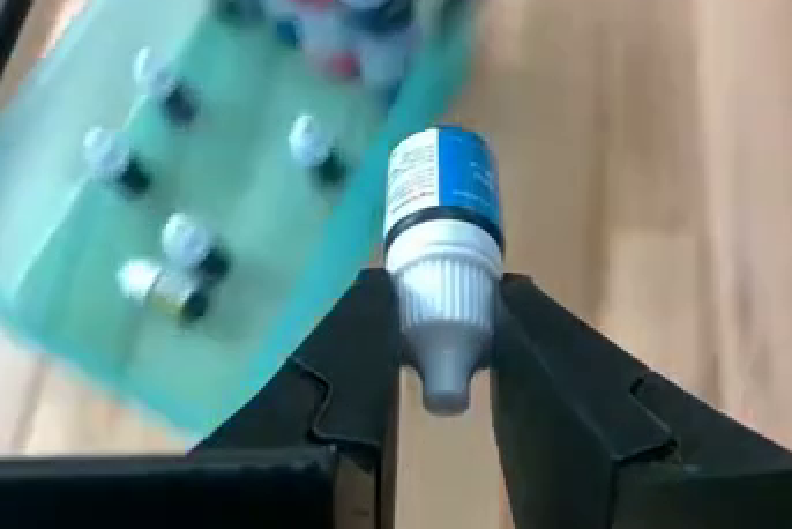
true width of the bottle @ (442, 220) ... 16 millimetres
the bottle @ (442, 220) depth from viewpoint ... 110 millimetres
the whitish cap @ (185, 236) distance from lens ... 342 millimetres
